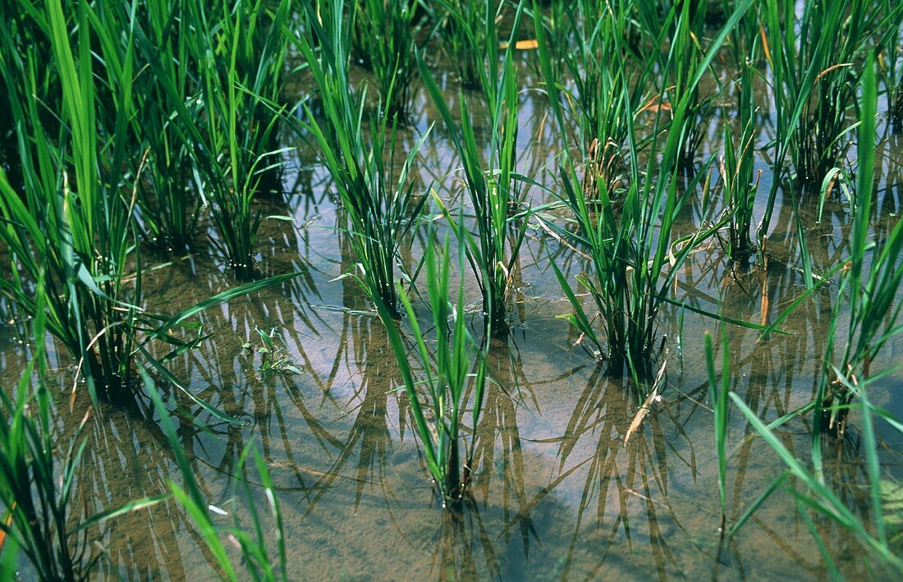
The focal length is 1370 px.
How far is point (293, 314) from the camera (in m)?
2.212
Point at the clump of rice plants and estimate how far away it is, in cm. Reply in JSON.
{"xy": [442, 374], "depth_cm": 166.0}
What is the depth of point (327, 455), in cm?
185.5
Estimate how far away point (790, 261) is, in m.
2.199
